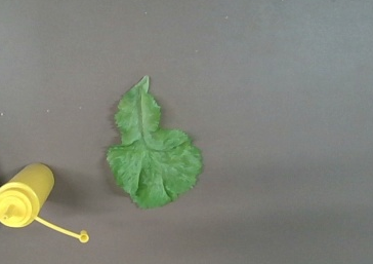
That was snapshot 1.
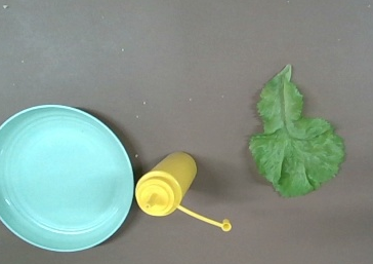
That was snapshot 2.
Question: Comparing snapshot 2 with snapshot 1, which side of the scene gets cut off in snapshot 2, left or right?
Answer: Right

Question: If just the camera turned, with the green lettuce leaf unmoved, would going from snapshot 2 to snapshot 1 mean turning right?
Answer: Yes

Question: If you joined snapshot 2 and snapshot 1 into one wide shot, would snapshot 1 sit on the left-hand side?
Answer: No

